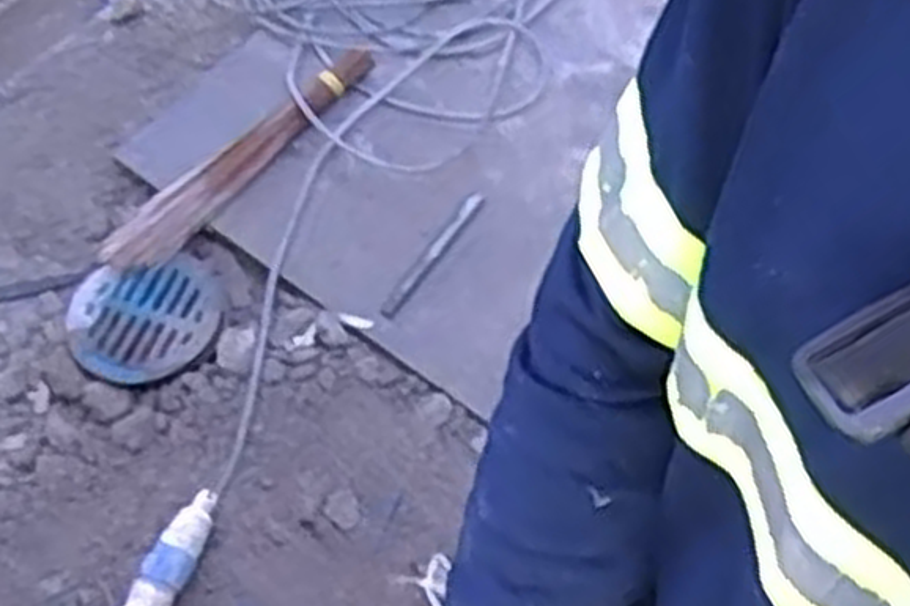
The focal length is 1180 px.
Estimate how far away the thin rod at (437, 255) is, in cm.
159.5
